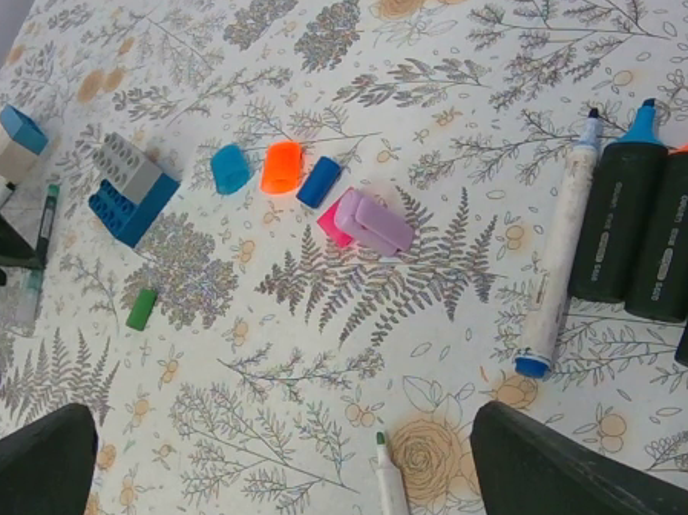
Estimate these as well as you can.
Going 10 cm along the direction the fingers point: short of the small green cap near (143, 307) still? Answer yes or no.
Yes.
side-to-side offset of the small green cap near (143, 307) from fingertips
Left 10.5 cm.
